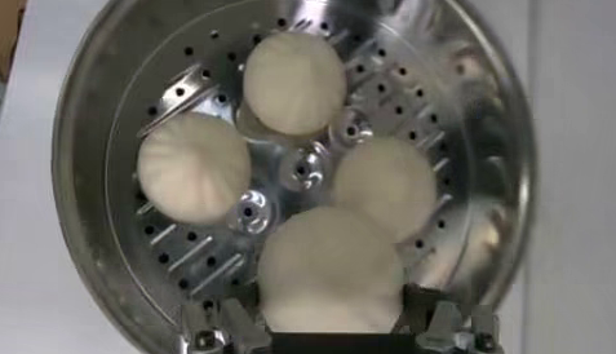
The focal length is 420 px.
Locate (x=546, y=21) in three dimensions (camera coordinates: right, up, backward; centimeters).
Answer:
(31.1, 20.2, -55.3)

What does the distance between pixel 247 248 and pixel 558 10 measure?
1.710 ft

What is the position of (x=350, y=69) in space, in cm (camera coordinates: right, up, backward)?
(3.4, 8.7, -34.5)

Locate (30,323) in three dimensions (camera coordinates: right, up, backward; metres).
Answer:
(-0.276, -0.145, -0.413)

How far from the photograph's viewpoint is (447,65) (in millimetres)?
329

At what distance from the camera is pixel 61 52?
1.537 ft

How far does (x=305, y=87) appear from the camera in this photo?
293 mm

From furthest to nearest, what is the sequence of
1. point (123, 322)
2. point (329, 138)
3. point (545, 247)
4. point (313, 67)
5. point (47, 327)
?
point (545, 247) > point (47, 327) > point (329, 138) > point (313, 67) > point (123, 322)

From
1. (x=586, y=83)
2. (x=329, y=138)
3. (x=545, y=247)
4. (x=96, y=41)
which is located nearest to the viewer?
(x=96, y=41)

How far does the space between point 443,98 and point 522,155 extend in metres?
0.095

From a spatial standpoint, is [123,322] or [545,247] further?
[545,247]

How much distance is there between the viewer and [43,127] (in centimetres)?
45.1

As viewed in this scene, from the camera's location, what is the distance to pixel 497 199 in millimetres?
286

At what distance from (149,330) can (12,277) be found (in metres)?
0.273

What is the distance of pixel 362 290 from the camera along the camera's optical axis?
0.225 meters

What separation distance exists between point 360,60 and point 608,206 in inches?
15.72

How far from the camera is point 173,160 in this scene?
0.869 ft

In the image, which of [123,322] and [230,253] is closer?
[123,322]

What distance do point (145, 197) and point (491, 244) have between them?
0.244 m

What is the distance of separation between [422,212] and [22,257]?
396 mm

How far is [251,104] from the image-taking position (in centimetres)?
30.6

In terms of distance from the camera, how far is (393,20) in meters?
0.340

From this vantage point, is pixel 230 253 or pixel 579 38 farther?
pixel 579 38
